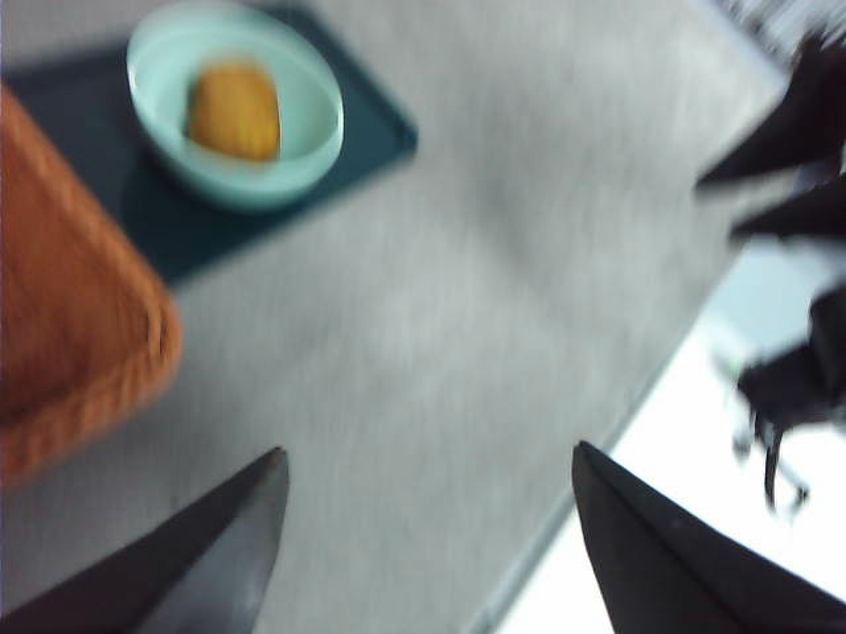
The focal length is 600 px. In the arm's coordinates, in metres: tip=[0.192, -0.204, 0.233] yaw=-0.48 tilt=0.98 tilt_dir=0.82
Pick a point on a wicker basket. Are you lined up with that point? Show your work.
Wicker basket: pixel (68, 291)
Where the gripper would land if lowered vertically: (271, 604)
Error right in the picture ~ -0.122 m
Error up in the picture ~ 0.127 m
Picture right, in the arm's axes = (cos(yaw), sin(yaw)) = (cos(-0.48), sin(-0.48)) = (0.887, -0.462)
Picture up, in the arm's axes = (-sin(yaw), cos(yaw)) = (0.462, 0.887)
Move = error right * picture right + error up * picture up = -0.122 * (0.887, -0.462) + 0.127 * (0.462, 0.887) = (-0.050, 0.169) m
Goal = tip + move = (0.192, -0.204) + (-0.050, 0.169) = (0.142, -0.035) m
Distance to move = sqrt((-0.050)**2 + 0.169**2) = 0.176 m
Lined up (within 0.02 m)? 0.176 >= 0.02, so no
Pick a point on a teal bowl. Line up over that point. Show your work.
Teal bowl: pixel (313, 141)
Where the gripper would land if lowered vertically: (271, 604)
Error right in the picture ~ -0.020 m (as if seen from straight overhead; perspective puts the point's pixel right of the landing spot)
Error up in the picture ~ 0.269 m
Picture right, in the arm's axes = (cos(yaw), sin(yaw)) = (cos(-0.48), sin(-0.48)) = (0.887, -0.462)
Picture up, in the arm's axes = (-sin(yaw), cos(yaw)) = (0.462, 0.887)
Move = error right * picture right + error up * picture up = -0.020 * (0.887, -0.462) + 0.269 * (0.462, 0.887) = (0.107, 0.248) m
Goal = tip + move = (0.192, -0.204) + (0.107, 0.248) = (0.299, 0.044) m
Distance to move = sqrt(0.107**2 + 0.248**2) = 0.270 m
Lined up before moving (within 0.02 m)? 0.270 >= 0.02, so no
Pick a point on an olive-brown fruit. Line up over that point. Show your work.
Olive-brown fruit: pixel (235, 112)
Where the gripper would land if lowered vertically: (271, 604)
Error right in the picture ~ -0.068 m
Error up in the picture ~ 0.253 m
Picture right, in the arm's axes = (cos(yaw), sin(yaw)) = (cos(-0.48), sin(-0.48)) = (0.887, -0.462)
Picture up, in the arm's axes = (-sin(yaw), cos(yaw)) = (0.462, 0.887)
Move = error right * picture right + error up * picture up = -0.068 * (0.887, -0.462) + 0.253 * (0.462, 0.887) = (0.057, 0.256) m
Goal = tip + move = (0.192, -0.204) + (0.057, 0.256) = (0.249, 0.052) m
Distance to move = sqrt(0.057**2 + 0.256**2) = 0.262 m
Lined up before moving (within 0.02 m)? 0.262 >= 0.02, so no
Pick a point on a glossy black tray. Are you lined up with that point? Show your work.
Glossy black tray: pixel (377, 131)
Where the gripper would land if lowered vertically: (271, 604)
Error right in the picture ~ 0.029 m
Error up in the picture ~ 0.331 m
Picture right, in the arm's axes = (cos(yaw), sin(yaw)) = (cos(-0.48), sin(-0.48)) = (0.887, -0.462)
Picture up, in the arm's axes = (-sin(yaw), cos(yaw)) = (0.462, 0.887)
Move = error right * picture right + error up * picture up = 0.029 * (0.887, -0.462) + 0.331 * (0.462, 0.887) = (0.179, 0.280) m
Goal = tip + move = (0.192, -0.204) + (0.179, 0.280) = (0.371, 0.076) m
Distance to move = sqrt(0.179**2 + 0.280**2) = 0.332 m
Lined up (within 0.02 m)? 0.332 >= 0.02, so no
